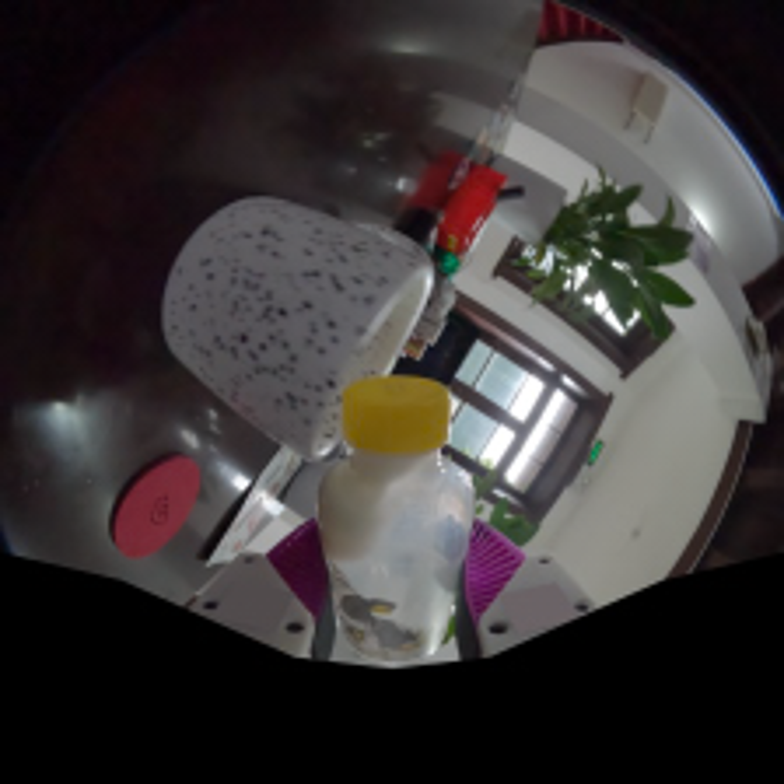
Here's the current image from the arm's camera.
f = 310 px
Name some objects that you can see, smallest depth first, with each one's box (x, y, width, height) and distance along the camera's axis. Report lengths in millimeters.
white speckled cup: [161, 196, 273, 262]; 78 mm
red package: [438, 164, 70, 92]; 357 mm

